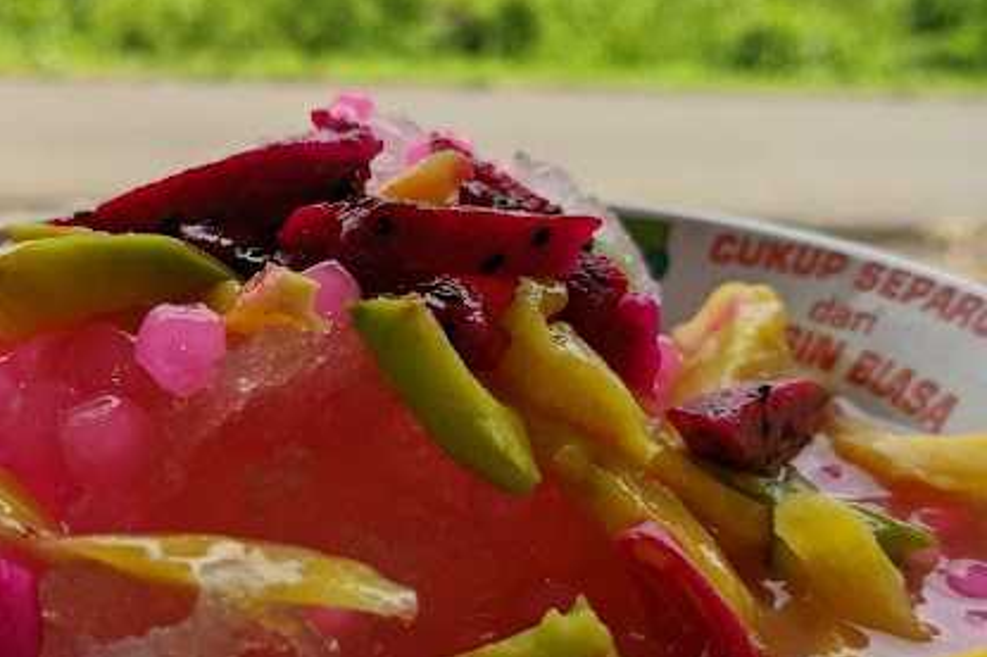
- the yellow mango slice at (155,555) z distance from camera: 267 mm
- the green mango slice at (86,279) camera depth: 299 mm
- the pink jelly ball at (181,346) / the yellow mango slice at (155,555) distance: 28 mm
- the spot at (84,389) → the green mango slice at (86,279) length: 14 mm
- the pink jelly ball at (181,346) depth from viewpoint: 285 mm
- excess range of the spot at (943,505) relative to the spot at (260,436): 62 mm
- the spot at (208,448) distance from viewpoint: 286 mm
